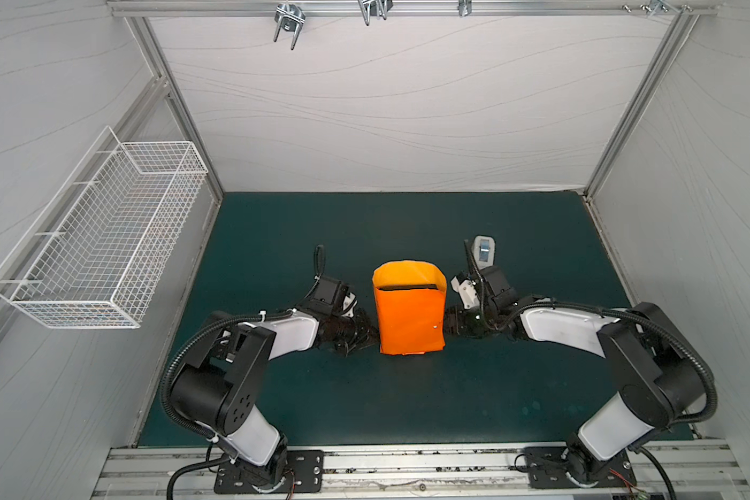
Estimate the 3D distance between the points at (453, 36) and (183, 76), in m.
0.665
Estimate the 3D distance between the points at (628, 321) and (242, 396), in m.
0.505
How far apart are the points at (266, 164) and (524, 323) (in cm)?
87.8
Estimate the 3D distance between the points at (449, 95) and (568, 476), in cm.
87.7
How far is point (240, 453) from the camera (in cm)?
58.8
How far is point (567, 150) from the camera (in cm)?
117.2
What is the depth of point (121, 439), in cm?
81.8
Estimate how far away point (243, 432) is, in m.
0.548
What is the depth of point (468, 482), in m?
0.744
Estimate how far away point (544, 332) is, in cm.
63.8
